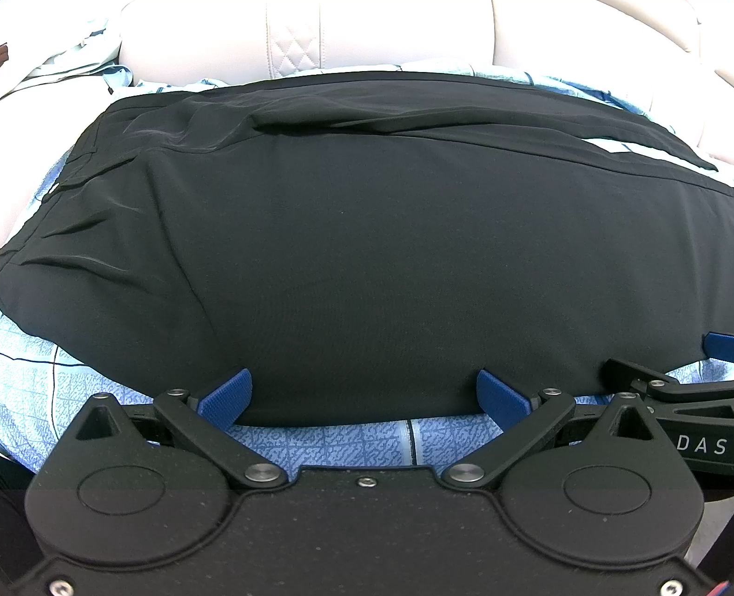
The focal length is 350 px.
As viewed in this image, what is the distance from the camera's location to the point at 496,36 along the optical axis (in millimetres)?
413

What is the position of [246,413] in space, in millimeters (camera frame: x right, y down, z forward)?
(-46, 44, 122)

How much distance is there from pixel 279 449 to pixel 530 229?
0.514ft

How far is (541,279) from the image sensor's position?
0.487 ft

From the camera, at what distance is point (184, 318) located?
0.134 metres

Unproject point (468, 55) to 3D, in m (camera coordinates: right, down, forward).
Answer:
(0.156, -0.371, 0.420)

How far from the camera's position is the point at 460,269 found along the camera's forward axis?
0.491ft

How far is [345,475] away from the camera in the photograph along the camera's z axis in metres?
0.061

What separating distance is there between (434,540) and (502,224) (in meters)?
0.154

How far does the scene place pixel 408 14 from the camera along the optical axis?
15.01 inches

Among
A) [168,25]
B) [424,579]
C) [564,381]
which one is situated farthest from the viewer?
[168,25]

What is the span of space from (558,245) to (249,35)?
511mm

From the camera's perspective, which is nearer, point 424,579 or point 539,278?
point 424,579

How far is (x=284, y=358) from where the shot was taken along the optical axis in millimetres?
130

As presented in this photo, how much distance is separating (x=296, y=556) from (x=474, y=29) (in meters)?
0.605

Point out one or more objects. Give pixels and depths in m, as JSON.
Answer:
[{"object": "blue patterned sheet", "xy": [359, 436], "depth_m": 0.121}]

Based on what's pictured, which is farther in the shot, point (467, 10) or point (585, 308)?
point (467, 10)

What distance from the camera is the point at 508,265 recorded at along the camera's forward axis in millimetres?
151
